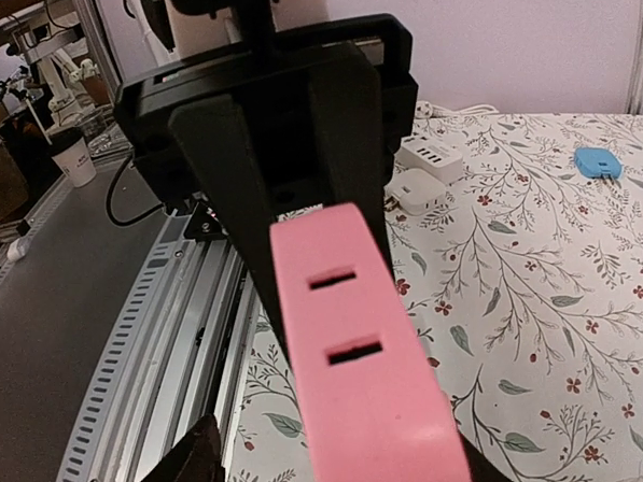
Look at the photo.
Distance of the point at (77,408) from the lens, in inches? The camera is 11.0in from the point at (77,408).
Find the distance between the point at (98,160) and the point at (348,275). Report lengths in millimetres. Best guess: 884mm.
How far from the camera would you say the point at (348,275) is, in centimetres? Around 5.3cm.
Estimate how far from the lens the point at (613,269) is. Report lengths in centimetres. 29.0cm, roughly.
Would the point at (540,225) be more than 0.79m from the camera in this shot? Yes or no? no
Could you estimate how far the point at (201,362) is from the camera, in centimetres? Estimated at 30.7cm.
